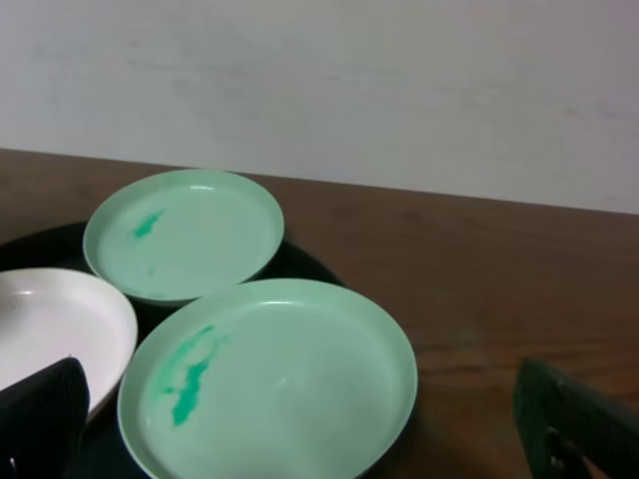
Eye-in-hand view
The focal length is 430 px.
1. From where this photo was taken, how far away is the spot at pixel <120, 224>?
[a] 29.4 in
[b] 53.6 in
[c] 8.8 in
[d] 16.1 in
[d]
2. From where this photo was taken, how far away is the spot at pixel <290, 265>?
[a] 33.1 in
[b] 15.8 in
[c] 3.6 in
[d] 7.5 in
[b]
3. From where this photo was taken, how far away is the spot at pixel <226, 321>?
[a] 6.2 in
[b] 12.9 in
[b]
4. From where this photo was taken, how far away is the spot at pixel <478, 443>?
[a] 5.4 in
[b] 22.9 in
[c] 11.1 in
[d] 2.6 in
[c]
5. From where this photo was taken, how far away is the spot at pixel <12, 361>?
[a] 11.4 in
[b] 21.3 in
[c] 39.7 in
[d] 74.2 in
[a]
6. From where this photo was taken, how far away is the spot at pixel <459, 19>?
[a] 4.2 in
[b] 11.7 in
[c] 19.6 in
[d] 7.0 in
[c]
